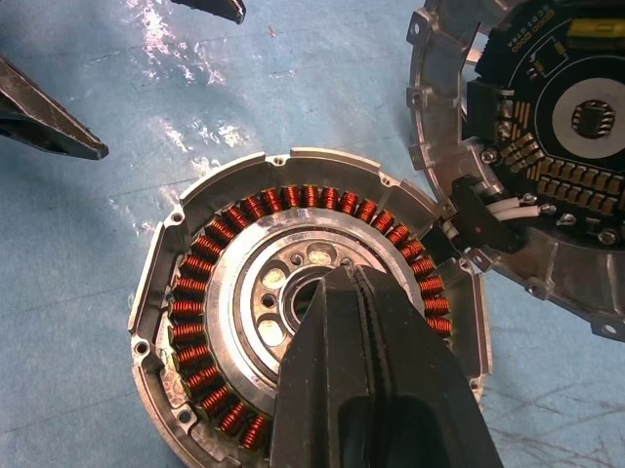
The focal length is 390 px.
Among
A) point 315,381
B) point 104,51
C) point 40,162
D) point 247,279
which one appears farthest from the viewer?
point 104,51

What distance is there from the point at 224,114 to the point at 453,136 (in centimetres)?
9.5

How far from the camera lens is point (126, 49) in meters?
0.164

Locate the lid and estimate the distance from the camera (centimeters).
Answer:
(547, 127), 8.3 centimeters

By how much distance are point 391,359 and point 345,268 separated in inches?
1.44

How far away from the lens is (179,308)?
3.98 inches

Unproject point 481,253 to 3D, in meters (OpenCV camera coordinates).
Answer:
(0.048, 0.005, 0.107)

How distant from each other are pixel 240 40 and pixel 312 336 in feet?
0.497

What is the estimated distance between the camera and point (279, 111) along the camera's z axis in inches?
6.37

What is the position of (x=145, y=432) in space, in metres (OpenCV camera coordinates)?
(-0.048, 0.058, 0.113)

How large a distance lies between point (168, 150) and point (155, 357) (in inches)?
3.31

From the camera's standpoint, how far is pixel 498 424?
12.8cm

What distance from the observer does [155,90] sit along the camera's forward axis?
15.8 centimetres

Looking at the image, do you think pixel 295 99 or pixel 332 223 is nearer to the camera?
pixel 332 223

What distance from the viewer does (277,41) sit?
17.5 centimetres

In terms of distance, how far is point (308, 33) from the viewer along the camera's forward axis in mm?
179

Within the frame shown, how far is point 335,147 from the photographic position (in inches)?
6.25

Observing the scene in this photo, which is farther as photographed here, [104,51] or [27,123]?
[104,51]
